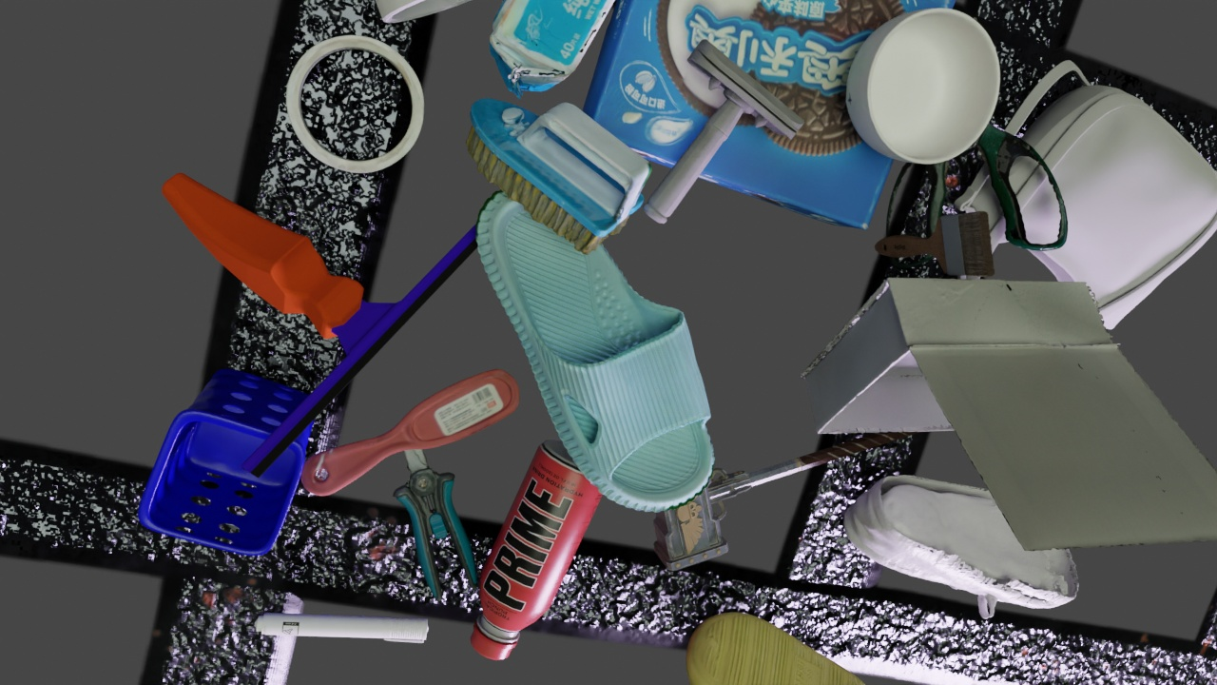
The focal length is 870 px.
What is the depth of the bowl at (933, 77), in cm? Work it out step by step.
Edge pixels: (926, 8), (926, 164)
Physical size ~ 11.1 cm
Apparent size = 164 - 8 = 156 px
Depth = focal length * physical size / apparent size = 870 * 11.1 / 156 = 61.9 cm
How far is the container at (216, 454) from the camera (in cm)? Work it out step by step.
Edge pixels: (257, 377), (202, 546)
Physical size ~ 12.2 cm
Apparent size = sqrt((257 - 202)**2 + (546 - 377)**2) = 178 px
Depth = focal length * physical size / apparent size = 870 * 12.2 / 178 = 59.6 cm
